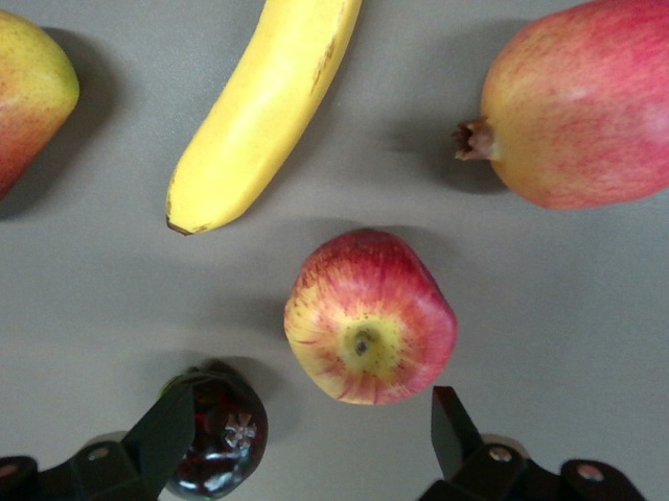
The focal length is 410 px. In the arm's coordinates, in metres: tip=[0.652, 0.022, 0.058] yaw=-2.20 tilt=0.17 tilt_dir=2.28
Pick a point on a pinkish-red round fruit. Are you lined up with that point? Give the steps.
Pinkish-red round fruit: pixel (586, 103)
Where the gripper would land: (323, 338)
Error right in the picture ≈ 0.089 m
Error up in the picture ≈ 0.113 m
Picture right, in the arm's axes = (cos(yaw), sin(yaw)) = (cos(-2.20), sin(-2.20)) = (-0.589, -0.808)
Picture up, in the arm's axes = (-sin(yaw), cos(yaw)) = (0.808, -0.589)
Move = error right * picture right + error up * picture up = 0.089 * (-0.589, -0.808) + 0.113 * (0.808, -0.589) = (0.039, -0.138) m
Goal = tip + move = (0.652, 0.022) + (0.039, -0.138) = (0.691, -0.116) m
Distance to move = sqrt(0.039^2 + (-0.138)^2) = 0.143 m
Lined up (within 0.02 m)? 0.143 >= 0.02, so no
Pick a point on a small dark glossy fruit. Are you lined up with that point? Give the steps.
Small dark glossy fruit: pixel (220, 433)
Where the gripper would land: (323, 338)
Error right in the picture ≈ -0.046 m
Error up in the picture ≈ -0.026 m
Picture right, in the arm's axes = (cos(yaw), sin(yaw)) = (cos(-2.20), sin(-2.20)) = (-0.589, -0.808)
Picture up, in the arm's axes = (-sin(yaw), cos(yaw)) = (0.808, -0.589)
Move = error right * picture right + error up * picture up = -0.046 * (-0.589, -0.808) + (-0.026) * (0.808, -0.589) = (0.006, 0.052) m
Goal = tip + move = (0.652, 0.022) + (0.006, 0.052) = (0.658, 0.074) m
Distance to move = sqrt(0.006^2 + 0.052^2) = 0.052 m
Lined up (within 0.02 m)? 0.052 >= 0.02, so no
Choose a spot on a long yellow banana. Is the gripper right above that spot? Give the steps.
Long yellow banana: pixel (262, 103)
Where the gripper would land: (323, 338)
Error right in the picture ≈ -0.016 m
Error up in the picture ≈ 0.119 m
Picture right, in the arm's axes = (cos(yaw), sin(yaw)) = (cos(-2.20), sin(-2.20)) = (-0.589, -0.808)
Picture up, in the arm's axes = (-sin(yaw), cos(yaw)) = (0.808, -0.589)
Move = error right * picture right + error up * picture up = -0.016 * (-0.589, -0.808) + 0.119 * (0.808, -0.589) = (0.106, -0.057) m
Goal = tip + move = (0.652, 0.022) + (0.106, -0.057) = (0.758, -0.035) m
Distance to move = sqrt(0.106^2 + (-0.057)^2) = 0.120 m
Lined up (within 0.02 m)? 0.120 >= 0.02, so no
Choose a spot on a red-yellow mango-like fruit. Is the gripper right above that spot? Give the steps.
Red-yellow mango-like fruit: pixel (30, 95)
Where the gripper would land: (323, 338)
Error right in the picture ≈ -0.109 m
Error up in the picture ≈ 0.126 m
Picture right, in the arm's axes = (cos(yaw), sin(yaw)) = (cos(-2.20), sin(-2.20)) = (-0.589, -0.808)
Picture up, in the arm's axes = (-sin(yaw), cos(yaw)) = (0.808, -0.589)
Move = error right * picture right + error up * picture up = -0.109 * (-0.589, -0.808) + 0.126 * (0.808, -0.589) = (0.166, 0.014) m
Goal = tip + move = (0.652, 0.022) + (0.166, 0.014) = (0.818, 0.036) m
Distance to move = sqrt(0.166^2 + 0.014^2) = 0.167 m
Lined up (within 0.02 m)? 0.167 >= 0.02, so no
